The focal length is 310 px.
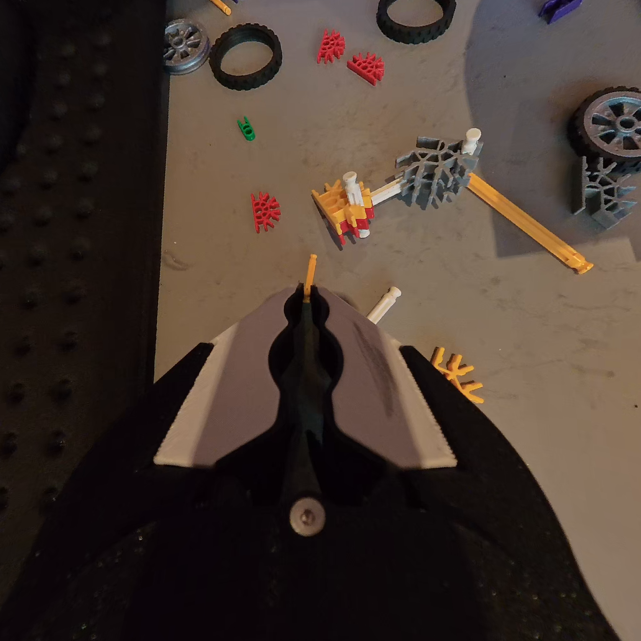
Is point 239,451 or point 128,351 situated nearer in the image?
point 239,451

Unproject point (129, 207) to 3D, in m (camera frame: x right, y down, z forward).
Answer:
(-0.098, -0.058, 0.155)

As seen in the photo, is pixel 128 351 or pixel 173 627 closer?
pixel 173 627

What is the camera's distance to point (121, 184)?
0.512 feet

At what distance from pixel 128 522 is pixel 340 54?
24.2cm

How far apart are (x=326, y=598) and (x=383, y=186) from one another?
157 mm

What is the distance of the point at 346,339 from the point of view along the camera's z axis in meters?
0.10

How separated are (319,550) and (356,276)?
12.4cm

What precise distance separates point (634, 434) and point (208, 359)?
170 mm

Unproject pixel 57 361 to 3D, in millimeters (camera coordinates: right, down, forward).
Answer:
(-118, 18, 134)

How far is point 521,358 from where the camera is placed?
0.14m

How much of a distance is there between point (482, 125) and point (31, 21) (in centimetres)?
27.8

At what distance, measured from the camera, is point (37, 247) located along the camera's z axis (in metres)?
0.15

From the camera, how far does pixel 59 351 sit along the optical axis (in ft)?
0.44

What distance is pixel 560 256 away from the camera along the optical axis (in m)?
0.15

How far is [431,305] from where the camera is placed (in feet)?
0.49

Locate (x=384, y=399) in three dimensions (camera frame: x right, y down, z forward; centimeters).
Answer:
(1.6, 2.0, 7.9)

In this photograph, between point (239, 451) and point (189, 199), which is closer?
point (239, 451)

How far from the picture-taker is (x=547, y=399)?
0.14m

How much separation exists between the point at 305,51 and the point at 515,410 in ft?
0.77

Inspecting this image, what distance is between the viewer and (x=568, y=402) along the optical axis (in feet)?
0.45

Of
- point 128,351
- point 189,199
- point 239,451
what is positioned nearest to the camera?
point 239,451

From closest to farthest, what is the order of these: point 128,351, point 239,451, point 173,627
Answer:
point 173,627, point 239,451, point 128,351
